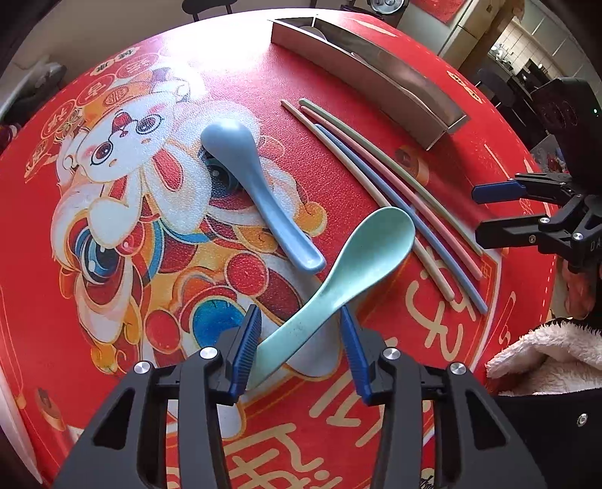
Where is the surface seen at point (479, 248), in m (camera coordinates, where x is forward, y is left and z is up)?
(0.176, -0.176, 0.002)

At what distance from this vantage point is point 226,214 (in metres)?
0.146

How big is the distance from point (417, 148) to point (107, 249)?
0.951 ft

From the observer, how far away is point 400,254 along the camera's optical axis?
0.138m

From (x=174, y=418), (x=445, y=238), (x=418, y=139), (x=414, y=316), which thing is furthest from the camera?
(x=418, y=139)

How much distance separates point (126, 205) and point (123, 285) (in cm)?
6.0

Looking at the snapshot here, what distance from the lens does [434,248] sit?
165mm

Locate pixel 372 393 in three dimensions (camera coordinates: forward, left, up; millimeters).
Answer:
(64, -24, -47)

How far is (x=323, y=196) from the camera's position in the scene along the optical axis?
0.531 ft

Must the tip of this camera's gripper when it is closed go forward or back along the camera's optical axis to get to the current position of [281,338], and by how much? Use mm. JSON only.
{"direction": "back", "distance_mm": 21}

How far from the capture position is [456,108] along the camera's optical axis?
0.194 meters

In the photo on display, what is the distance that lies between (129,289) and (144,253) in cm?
2.6

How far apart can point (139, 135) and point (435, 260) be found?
277 millimetres

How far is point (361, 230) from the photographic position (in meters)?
0.140

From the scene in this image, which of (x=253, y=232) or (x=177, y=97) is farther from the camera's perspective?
(x=177, y=97)

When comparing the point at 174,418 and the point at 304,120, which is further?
the point at 304,120

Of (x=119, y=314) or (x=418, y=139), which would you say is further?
(x=418, y=139)

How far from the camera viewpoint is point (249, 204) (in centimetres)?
15.0

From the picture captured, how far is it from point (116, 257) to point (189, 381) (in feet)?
0.380

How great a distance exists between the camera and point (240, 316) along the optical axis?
0.422ft

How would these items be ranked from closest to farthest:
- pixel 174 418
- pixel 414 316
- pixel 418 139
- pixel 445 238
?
pixel 174 418 → pixel 414 316 → pixel 445 238 → pixel 418 139

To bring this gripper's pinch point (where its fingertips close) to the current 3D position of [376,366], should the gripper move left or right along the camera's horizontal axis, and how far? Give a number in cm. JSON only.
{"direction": "right", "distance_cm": 2.9}

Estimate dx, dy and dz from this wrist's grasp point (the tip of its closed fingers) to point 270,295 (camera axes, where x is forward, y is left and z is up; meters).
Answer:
(0.005, 0.017, 0.008)

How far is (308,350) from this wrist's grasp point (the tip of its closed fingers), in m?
0.025

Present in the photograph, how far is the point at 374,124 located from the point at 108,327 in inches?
11.11

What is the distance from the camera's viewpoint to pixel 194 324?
122mm

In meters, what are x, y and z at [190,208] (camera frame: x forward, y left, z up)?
(0.143, 0.073, 0.028)
